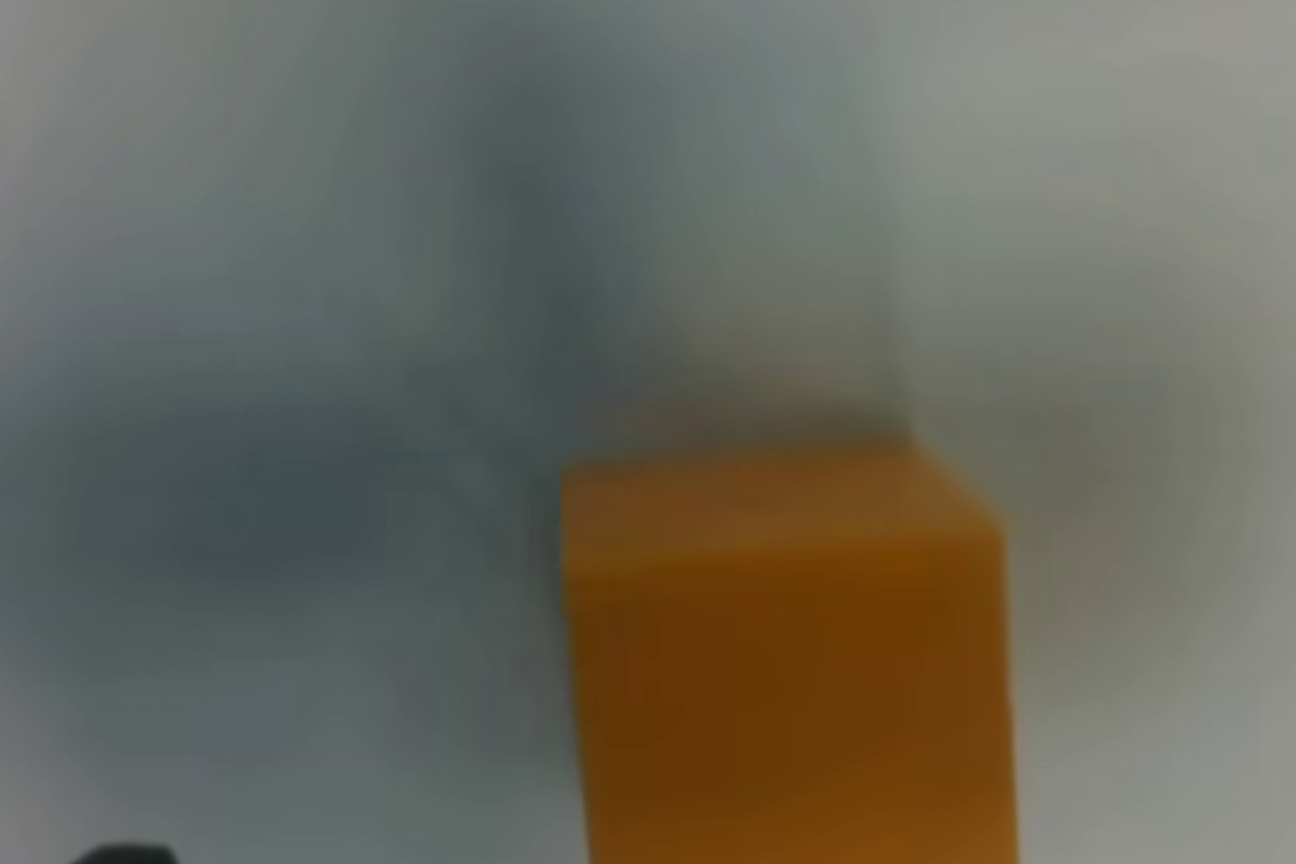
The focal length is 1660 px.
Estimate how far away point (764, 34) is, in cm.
17.8
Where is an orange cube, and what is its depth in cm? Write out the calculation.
Pixel: (786, 613)
Edge pixels: (577, 722), (1004, 680)
Span in pixels = √((1004 − 577)² + (722 − 680)²) = 429 px
Physical span ≈ 4.2 cm
Depth = focal length × physical span ÷ span in pixels = 1660 × 4.2 ÷ 429 = 16.3 cm
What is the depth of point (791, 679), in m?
0.158
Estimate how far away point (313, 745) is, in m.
0.188
